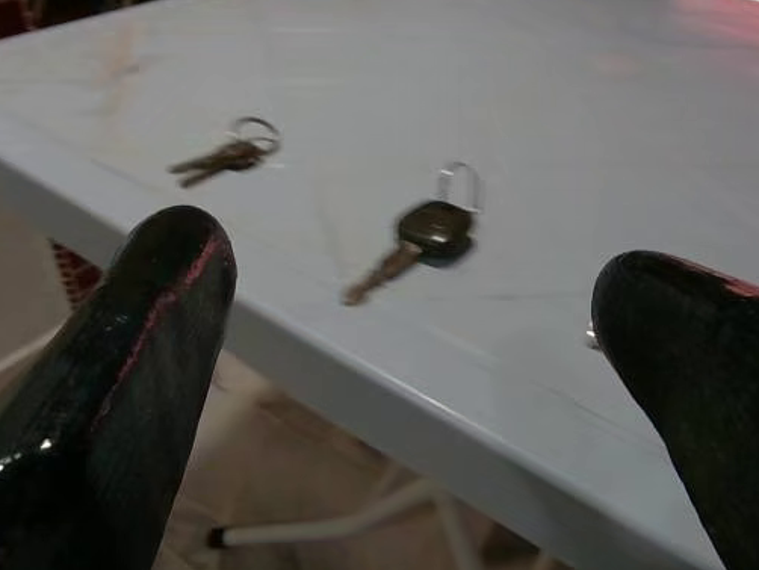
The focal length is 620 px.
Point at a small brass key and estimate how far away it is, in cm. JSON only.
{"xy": [433, 235], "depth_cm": 28.6}
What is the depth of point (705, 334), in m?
0.076
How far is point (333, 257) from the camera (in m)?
0.282
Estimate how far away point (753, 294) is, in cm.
7.5
